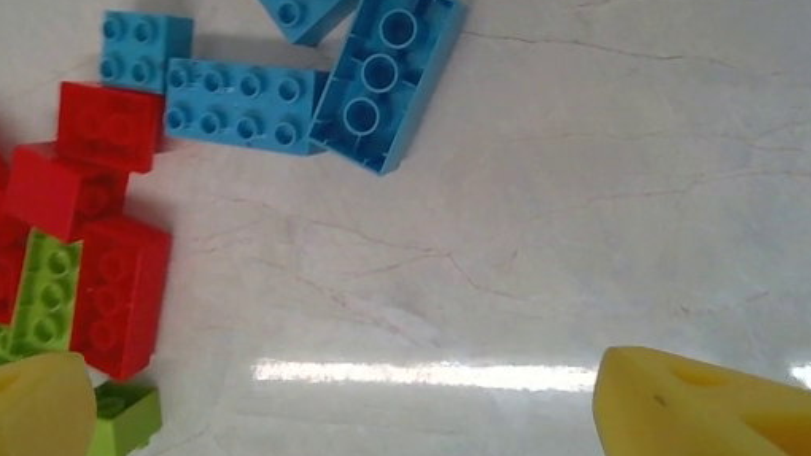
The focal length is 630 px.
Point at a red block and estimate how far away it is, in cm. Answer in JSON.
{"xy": [124, 256], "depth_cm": 26.3}
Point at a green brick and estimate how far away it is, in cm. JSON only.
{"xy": [128, 423], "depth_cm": 26.9}
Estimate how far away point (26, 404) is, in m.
0.076
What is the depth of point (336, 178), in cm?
24.5
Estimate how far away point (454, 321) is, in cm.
23.2
